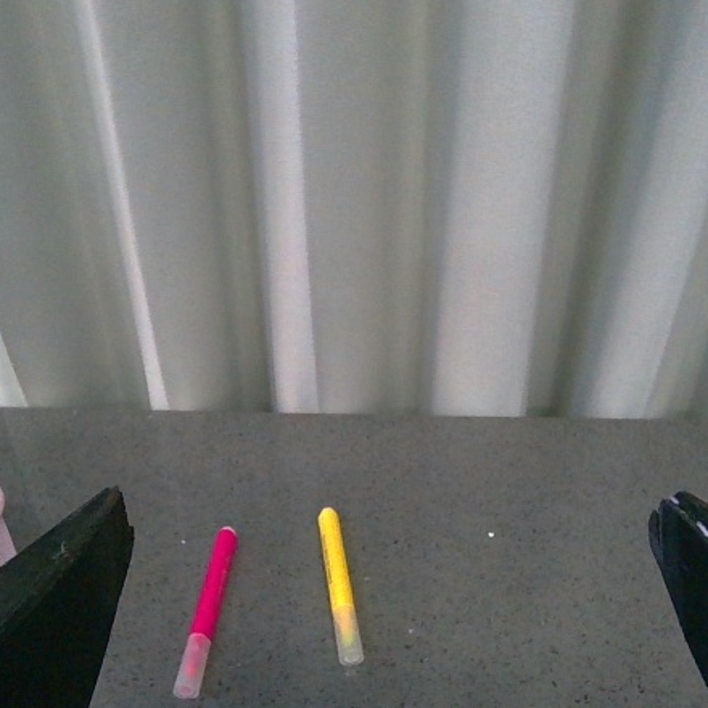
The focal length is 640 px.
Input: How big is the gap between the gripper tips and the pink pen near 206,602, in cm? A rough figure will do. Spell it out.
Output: Thirty-seven centimetres
